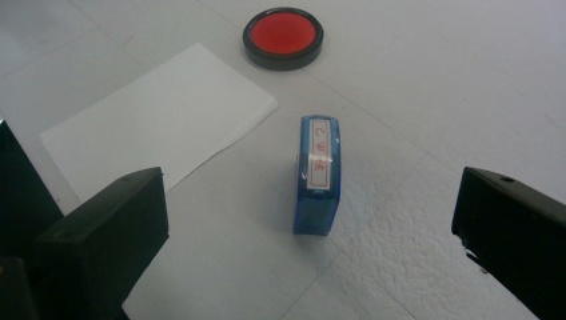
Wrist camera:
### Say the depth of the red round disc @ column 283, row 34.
24.8 centimetres

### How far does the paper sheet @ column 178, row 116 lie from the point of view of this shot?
22.3 centimetres

